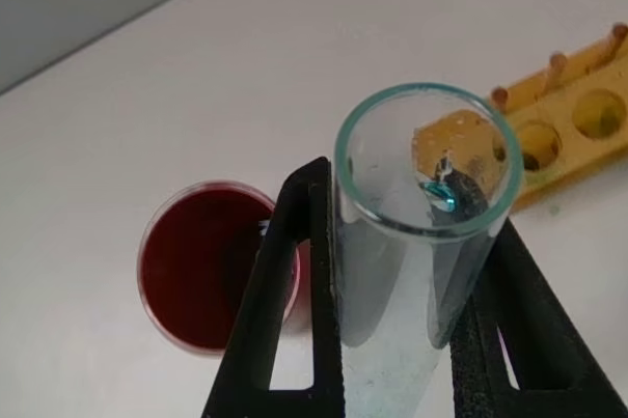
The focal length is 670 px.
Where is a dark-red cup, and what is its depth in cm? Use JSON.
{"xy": [201, 234], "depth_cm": 36.2}
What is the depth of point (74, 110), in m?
0.450
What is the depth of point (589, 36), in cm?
38.3
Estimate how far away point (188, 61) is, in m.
0.437
